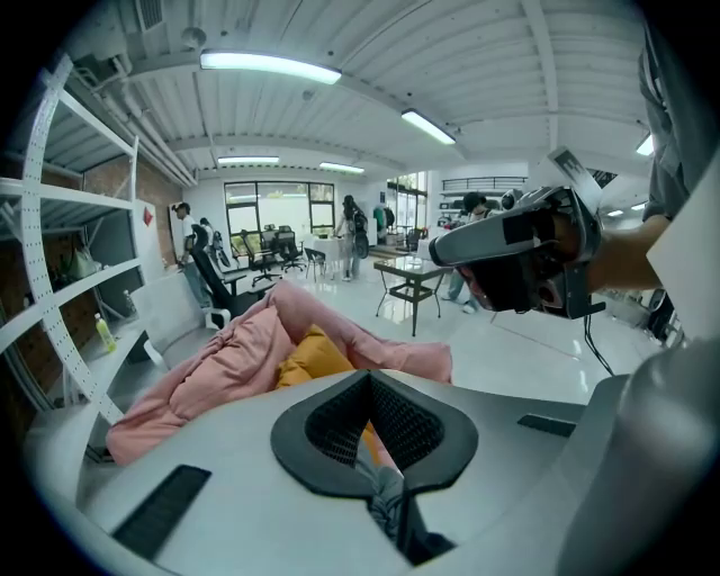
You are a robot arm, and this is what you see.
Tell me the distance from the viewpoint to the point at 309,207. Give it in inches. Roughly 202 in from the viewpoint.
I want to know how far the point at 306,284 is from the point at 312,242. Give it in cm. Roughly 96 cm.
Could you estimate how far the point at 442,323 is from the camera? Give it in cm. 190 cm.
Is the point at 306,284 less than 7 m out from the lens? yes
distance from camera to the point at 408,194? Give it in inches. Roughly 208 in from the viewpoint.
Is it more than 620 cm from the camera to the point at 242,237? no
